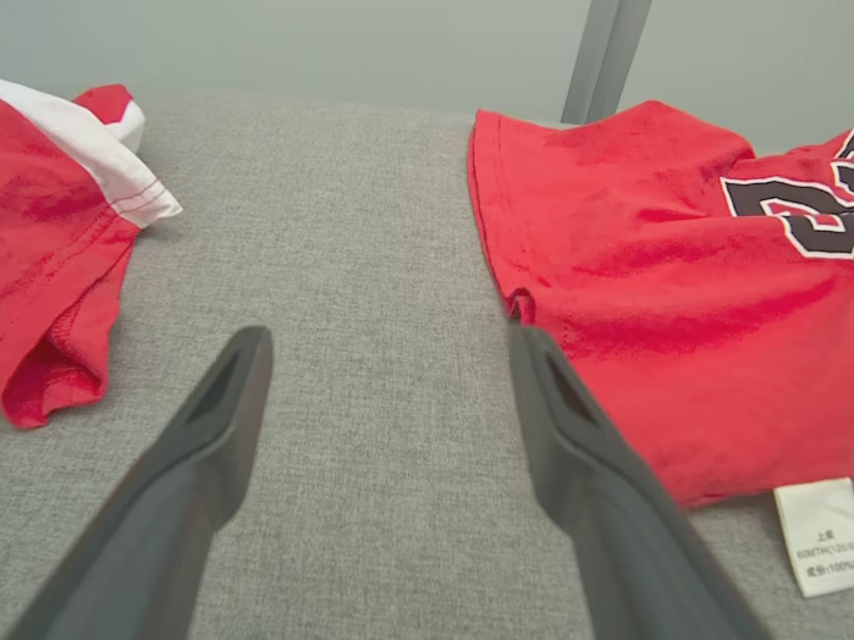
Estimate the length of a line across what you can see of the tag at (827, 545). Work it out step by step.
Real size ≈ 3.1 cm
Edges: (812, 482), (839, 590)
Apparent size = √((839 − 812)² + (590 − 482)²) = 111 px
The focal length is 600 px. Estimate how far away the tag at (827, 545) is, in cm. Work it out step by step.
Depth = focal length × real size ÷ apparent size = 600 × 3.1 ÷ 111 = 16.8 cm
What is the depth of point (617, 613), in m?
0.065
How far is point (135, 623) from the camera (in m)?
0.062
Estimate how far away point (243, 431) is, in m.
0.087
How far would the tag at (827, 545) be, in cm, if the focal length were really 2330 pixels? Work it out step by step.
Depth = focal length × real size ÷ apparent size = 2330 × 3.1 ÷ 111 = 65.1 cm
